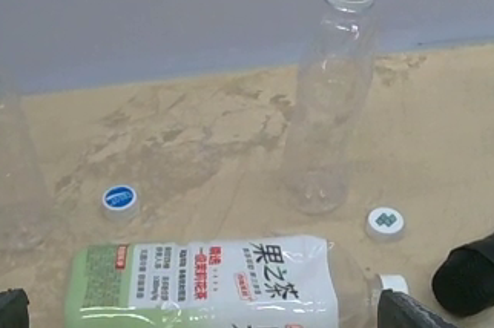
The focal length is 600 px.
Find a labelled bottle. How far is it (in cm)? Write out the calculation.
Location: (335, 77)
Edges: (297, 81), (365, 95)
Span in the image = √((365 − 297)² + (95 − 81)²) = 69 px
Physical span ≈ 5.0 cm
Depth = focal length × physical span / span in the image = 600 × 5.0 / 69 = 43.5 cm
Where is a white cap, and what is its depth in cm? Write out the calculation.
Location: (385, 223)
Edges: (365, 223), (404, 223)
Span in the image = 404 − 365 = 39 px
Physical span ≈ 3.2 cm
Depth = focal length × physical span / span in the image = 600 × 3.2 / 39 = 49.2 cm
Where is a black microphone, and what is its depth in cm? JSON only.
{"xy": [474, 279], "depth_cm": 41.7}
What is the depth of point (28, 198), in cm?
47.6
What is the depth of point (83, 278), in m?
0.38
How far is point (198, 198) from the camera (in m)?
0.53
